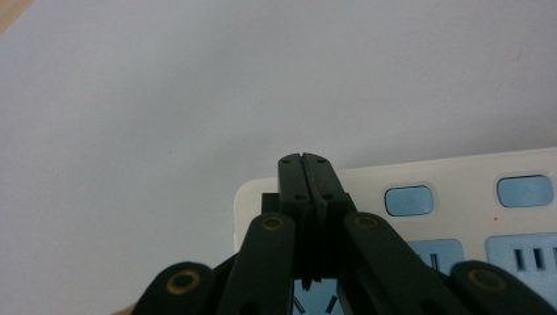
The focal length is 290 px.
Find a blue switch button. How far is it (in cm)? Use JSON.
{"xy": [409, 200], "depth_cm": 11.5}
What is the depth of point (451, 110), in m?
0.144
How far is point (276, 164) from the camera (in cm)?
15.7
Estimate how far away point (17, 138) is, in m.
0.190
